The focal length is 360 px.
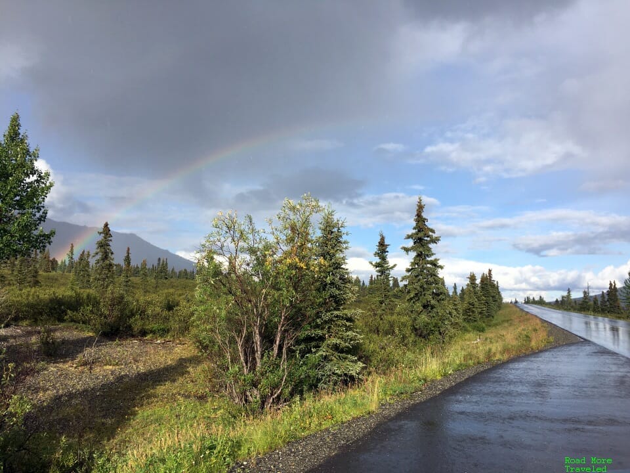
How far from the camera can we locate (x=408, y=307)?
31.1m

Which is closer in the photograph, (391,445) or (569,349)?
(391,445)

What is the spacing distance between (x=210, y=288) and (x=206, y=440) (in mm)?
4815

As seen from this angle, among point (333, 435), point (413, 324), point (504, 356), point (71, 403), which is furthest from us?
point (413, 324)

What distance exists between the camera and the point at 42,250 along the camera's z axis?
1611 cm

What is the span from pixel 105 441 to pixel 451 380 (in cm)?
1375

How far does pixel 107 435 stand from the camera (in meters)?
12.5

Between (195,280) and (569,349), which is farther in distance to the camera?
(569,349)

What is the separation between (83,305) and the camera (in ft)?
91.6

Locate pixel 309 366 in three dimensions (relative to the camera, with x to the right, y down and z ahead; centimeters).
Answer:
(-22, 523, 1425)

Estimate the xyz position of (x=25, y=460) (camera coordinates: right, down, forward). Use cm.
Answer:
(-684, 529, 838)

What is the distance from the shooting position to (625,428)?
9156mm

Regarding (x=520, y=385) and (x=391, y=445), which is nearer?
(x=391, y=445)

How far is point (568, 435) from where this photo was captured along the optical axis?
8.82 metres

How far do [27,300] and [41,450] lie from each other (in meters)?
22.3

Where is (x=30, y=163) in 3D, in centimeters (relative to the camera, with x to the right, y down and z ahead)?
(-1379, -355, 1722)

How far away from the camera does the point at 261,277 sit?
12453 mm

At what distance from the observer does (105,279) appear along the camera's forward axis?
50125 mm

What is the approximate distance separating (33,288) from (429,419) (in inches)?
1589

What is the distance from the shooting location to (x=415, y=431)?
9477 millimetres

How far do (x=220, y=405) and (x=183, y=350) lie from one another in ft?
39.4

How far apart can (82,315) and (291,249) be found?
72.6 feet

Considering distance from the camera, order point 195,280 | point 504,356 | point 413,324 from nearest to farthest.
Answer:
point 195,280 < point 504,356 < point 413,324
